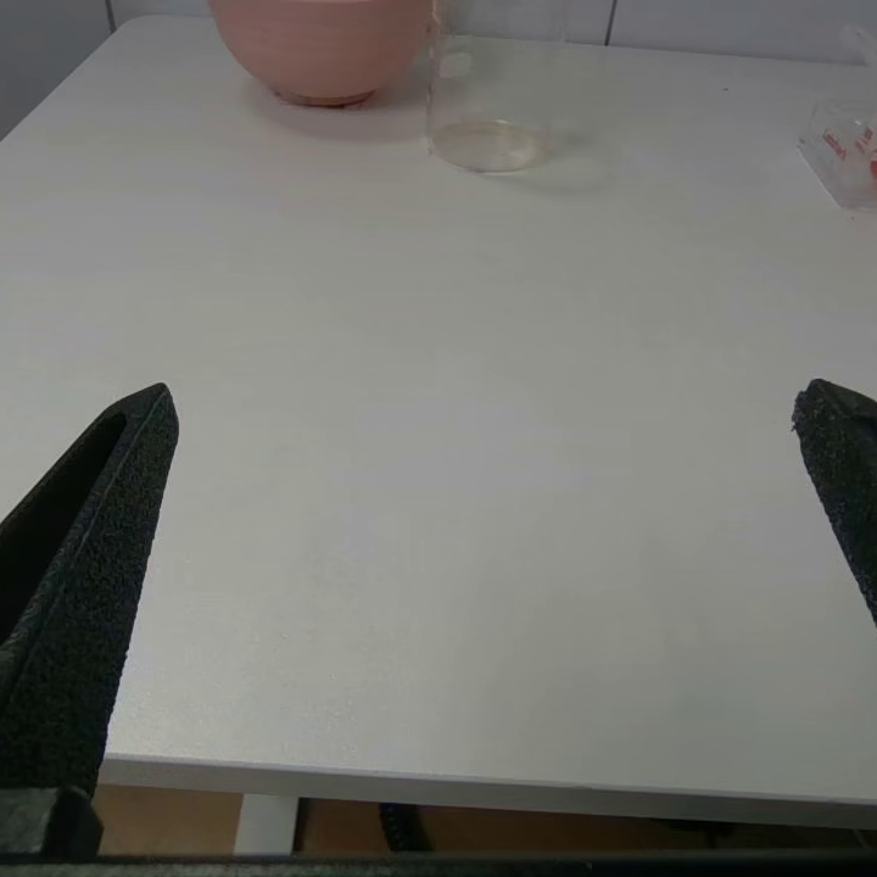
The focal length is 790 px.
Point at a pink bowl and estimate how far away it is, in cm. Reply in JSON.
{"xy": [324, 50], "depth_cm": 46.1}
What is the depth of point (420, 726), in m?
0.218
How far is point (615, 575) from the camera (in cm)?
25.8
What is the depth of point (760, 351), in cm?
34.6
